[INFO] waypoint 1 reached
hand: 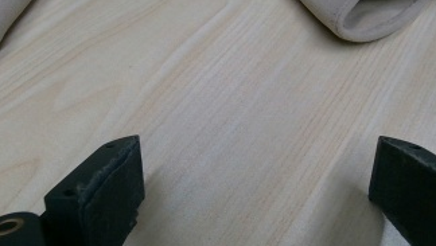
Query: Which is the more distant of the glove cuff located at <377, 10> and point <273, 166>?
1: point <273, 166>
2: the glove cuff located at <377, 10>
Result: 2
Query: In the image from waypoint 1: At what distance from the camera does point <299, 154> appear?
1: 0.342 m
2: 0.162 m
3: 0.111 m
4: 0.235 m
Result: 3
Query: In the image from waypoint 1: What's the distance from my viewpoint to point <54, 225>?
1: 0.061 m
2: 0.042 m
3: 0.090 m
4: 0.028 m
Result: 1
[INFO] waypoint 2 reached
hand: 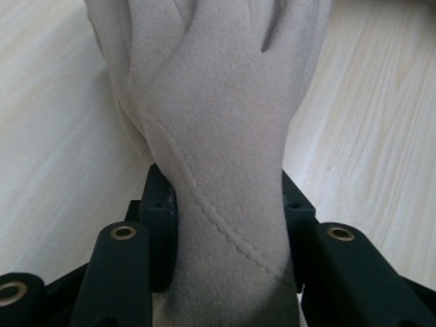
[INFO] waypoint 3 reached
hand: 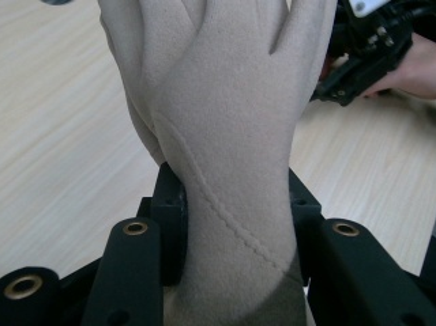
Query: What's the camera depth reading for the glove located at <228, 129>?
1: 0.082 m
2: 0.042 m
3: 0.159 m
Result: 1
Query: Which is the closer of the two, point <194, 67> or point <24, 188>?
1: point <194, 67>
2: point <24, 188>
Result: 1
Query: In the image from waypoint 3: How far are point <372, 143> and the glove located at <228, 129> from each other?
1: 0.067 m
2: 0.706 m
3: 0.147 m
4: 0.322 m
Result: 4
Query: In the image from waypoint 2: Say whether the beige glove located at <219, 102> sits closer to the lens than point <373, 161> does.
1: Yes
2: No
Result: 1
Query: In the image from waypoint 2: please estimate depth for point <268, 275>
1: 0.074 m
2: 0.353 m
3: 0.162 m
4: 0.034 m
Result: 1
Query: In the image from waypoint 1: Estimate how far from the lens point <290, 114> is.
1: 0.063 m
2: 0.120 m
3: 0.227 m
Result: 2
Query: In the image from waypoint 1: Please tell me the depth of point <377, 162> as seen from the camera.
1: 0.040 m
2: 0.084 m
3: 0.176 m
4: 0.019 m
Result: 2
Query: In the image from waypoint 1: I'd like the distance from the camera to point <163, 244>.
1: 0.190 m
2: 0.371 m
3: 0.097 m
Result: 3
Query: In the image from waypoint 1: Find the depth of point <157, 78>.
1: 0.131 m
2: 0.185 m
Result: 1
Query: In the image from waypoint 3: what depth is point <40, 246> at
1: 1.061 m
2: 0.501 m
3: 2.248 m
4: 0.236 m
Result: 4
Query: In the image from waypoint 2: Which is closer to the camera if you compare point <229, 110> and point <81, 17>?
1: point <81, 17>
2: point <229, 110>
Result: 2
